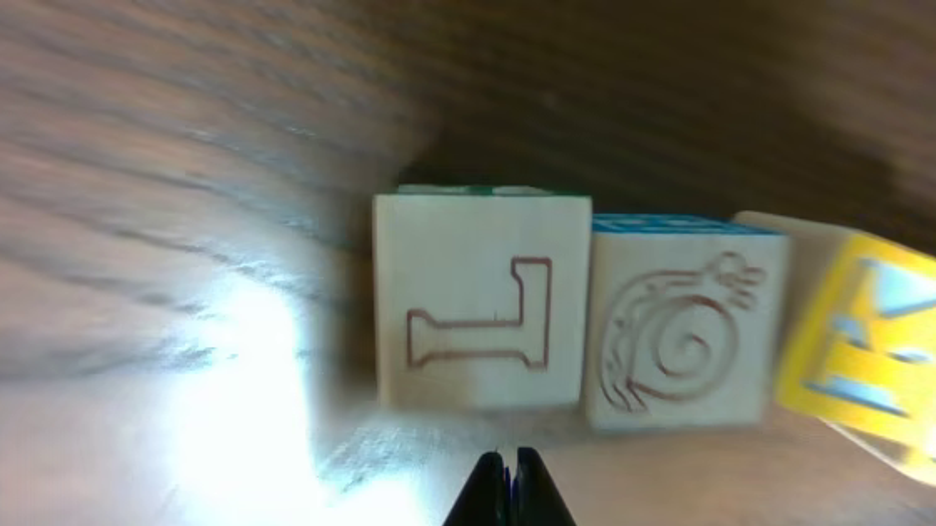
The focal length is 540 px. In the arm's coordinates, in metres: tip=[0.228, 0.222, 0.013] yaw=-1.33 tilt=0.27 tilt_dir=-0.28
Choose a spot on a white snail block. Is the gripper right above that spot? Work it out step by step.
White snail block: at (689, 273)
Going straight down, the gripper lands at: (485, 438)
Error right in the image ≈ 0.028 m
Error up in the image ≈ 0.040 m
Image right, in the arm's axes = (cos(yaw), sin(yaw)) = (cos(-1.33), sin(-1.33)) = (0.238, -0.971)
Image up, in the arm's axes = (-sin(yaw), cos(yaw)) = (0.971, 0.238)
Move = error right × image right + error up × image up = 0.028 × (0.238, -0.971) + 0.040 × (0.971, 0.238) = (0.046, -0.018) m
Goal = tip + move = (0.228, 0.222) + (0.046, -0.018) = (0.274, 0.204) m
Distance to move = √(0.046² + (-0.018)²) = 0.049 m
Lined up (within 0.02 m)? 0.049 ≥ 0.02, so no
